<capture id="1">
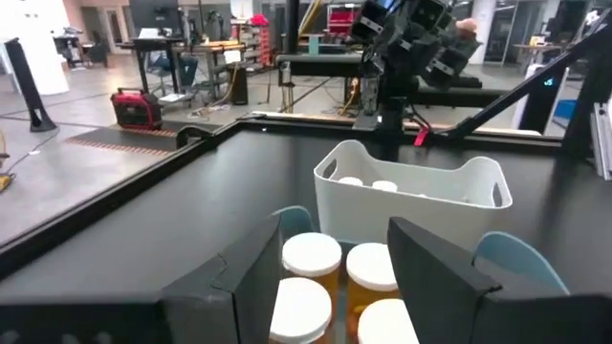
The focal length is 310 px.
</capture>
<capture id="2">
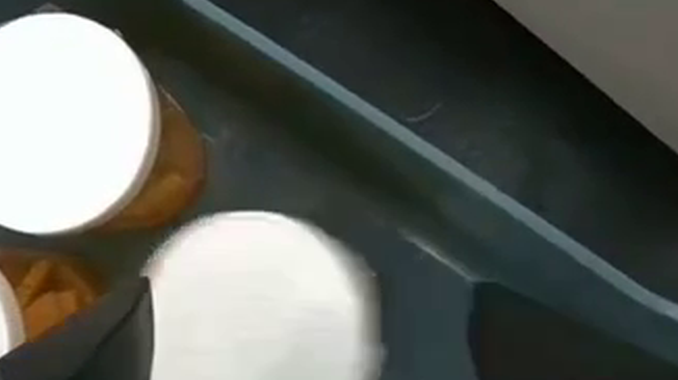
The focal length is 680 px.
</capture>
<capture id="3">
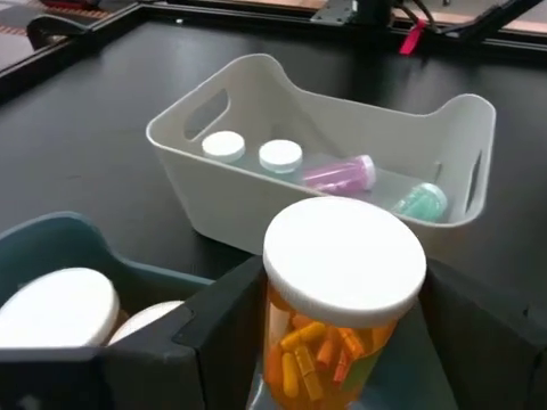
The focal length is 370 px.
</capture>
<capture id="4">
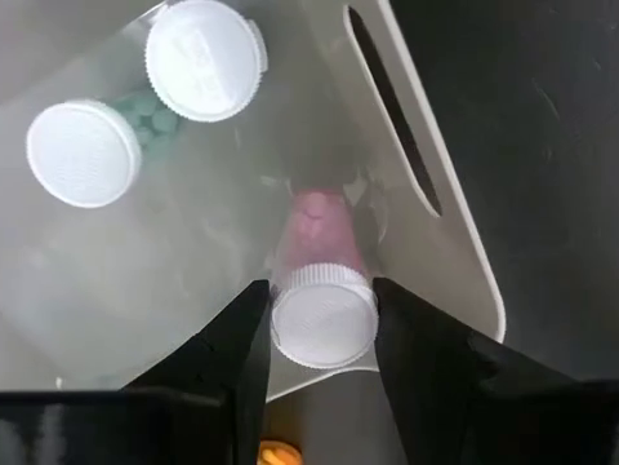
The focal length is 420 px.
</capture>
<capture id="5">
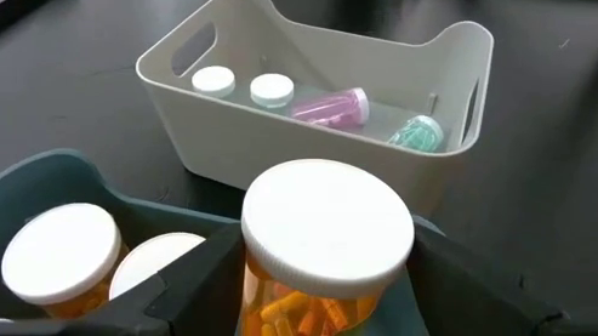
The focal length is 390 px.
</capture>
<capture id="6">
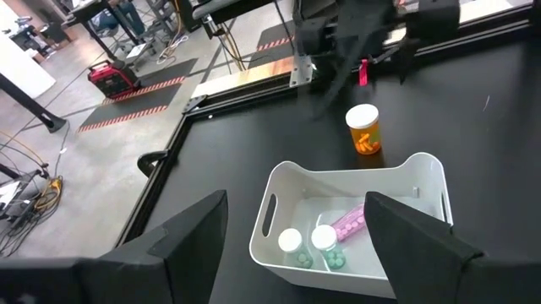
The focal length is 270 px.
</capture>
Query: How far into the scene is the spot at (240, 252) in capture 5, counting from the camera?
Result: 0.094 m
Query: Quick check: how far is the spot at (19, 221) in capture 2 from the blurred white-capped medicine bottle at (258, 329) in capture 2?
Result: 0.054 m
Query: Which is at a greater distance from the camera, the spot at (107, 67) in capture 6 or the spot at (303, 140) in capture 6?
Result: The spot at (107, 67) in capture 6
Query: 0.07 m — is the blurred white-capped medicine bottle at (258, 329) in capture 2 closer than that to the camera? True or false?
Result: False
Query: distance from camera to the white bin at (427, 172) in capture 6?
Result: 0.298 m
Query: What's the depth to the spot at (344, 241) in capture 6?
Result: 0.340 m
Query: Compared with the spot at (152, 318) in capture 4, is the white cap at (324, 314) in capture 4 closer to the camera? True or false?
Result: True
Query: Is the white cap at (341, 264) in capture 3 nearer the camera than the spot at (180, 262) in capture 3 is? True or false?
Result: True
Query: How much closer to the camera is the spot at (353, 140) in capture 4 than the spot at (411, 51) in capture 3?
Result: 0.313 m
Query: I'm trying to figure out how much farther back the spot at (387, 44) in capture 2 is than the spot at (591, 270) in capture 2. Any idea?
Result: 0.054 m
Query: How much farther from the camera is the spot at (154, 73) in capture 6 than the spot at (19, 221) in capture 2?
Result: 3.442 m
